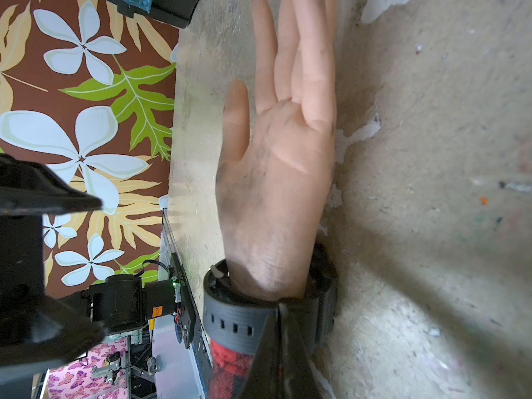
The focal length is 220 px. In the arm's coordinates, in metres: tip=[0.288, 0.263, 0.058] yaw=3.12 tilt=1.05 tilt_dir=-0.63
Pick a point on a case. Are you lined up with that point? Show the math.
Case: pixel (323, 293)
Going straight down, the gripper lands at: (312, 315)
Offset right in the picture ≈ -0.002 m
Offset up in the picture ≈ 0.007 m
Picture right, in the arm's axes = (cos(yaw), sin(yaw)) = (cos(3.12), sin(3.12)) = (-1.000, 0.022)
Picture up, in the arm's axes = (-sin(yaw), cos(yaw)) = (-0.022, -1.000)
Move = offset right · picture right + offset up · picture up = -0.002 · (-1.000, 0.022) + 0.007 · (-0.022, -1.000) = (0.002, -0.007) m
Goal = tip + move = (0.288, 0.263) + (0.002, -0.007) = (0.290, 0.256) m
Length of the move = √(0.002² + (-0.007)²) = 0.007 m
Lined up (within 0.02 m)? 0.007 < 0.02, so yes
